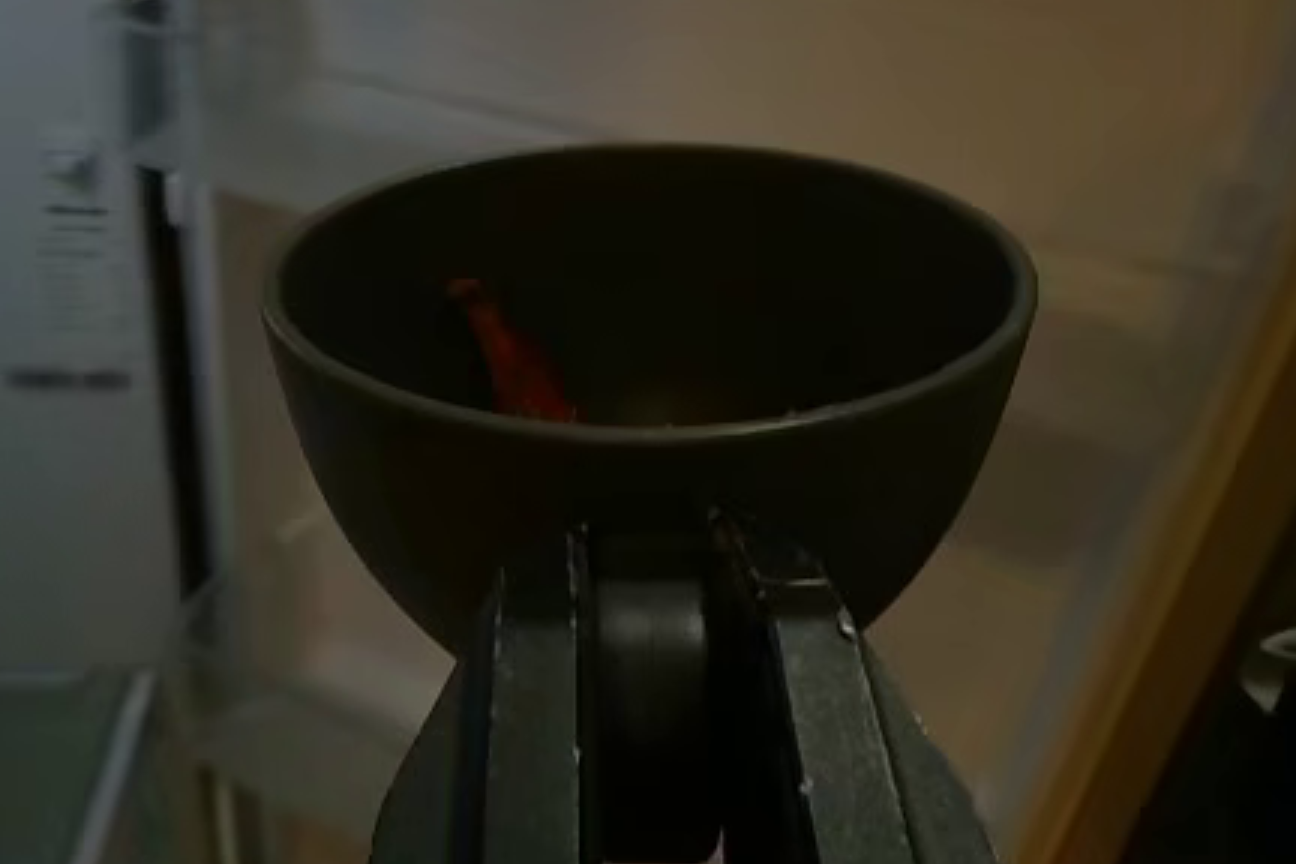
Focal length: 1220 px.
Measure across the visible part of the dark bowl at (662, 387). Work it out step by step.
Physical span ~ 7.4 cm
Edge pixels: (291, 410), (1016, 367)
Span in pixels = sqrt((1016 - 291)**2 + (410 - 367)**2) = 726 px
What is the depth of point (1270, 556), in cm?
50.7
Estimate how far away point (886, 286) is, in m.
0.167
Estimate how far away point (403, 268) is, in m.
0.178
